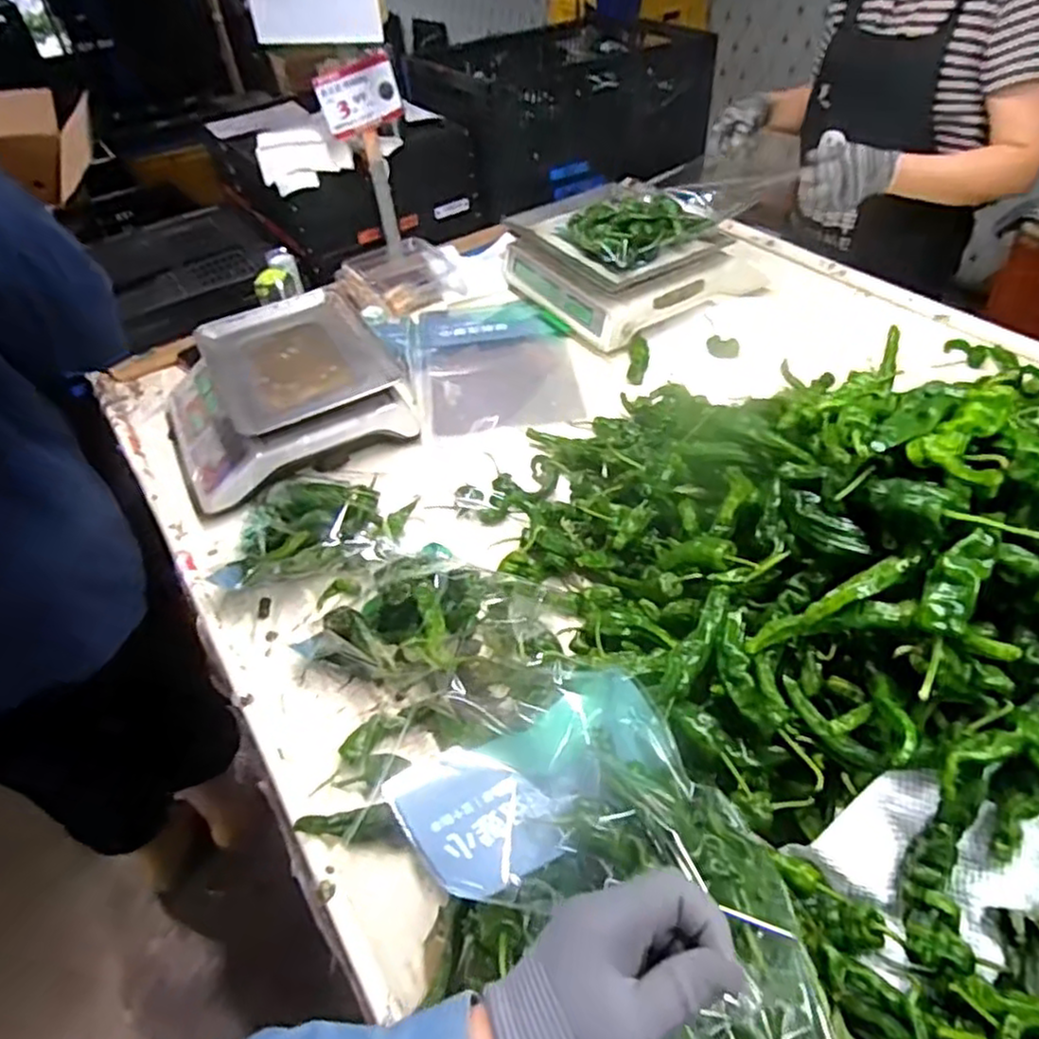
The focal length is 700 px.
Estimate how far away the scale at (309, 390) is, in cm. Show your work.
Endpoints: (174, 445), (395, 359)
Actual size ~ 34.9 cm
Apparent size = sqrt((395 - 174)**2 + (445 - 359)**2) = 237 px
Depth = focal length * actual size / apparent size = 700 * 34.9 / 237 = 103.1 cm
